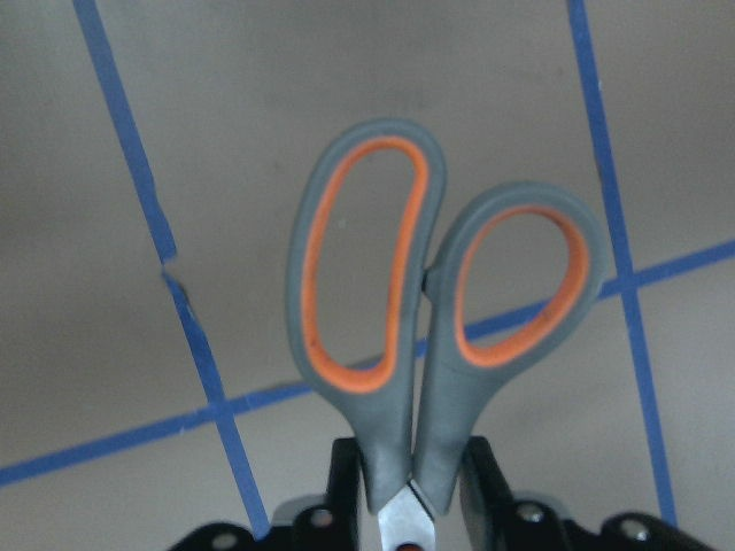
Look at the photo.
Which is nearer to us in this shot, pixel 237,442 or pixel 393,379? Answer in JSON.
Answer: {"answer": "pixel 393,379"}
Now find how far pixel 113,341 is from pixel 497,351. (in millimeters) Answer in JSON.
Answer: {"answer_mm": 219}
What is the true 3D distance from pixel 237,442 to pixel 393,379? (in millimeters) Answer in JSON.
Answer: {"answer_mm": 190}
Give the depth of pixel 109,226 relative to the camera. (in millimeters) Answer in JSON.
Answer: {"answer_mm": 270}
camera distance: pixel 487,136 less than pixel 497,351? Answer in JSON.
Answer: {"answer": false}
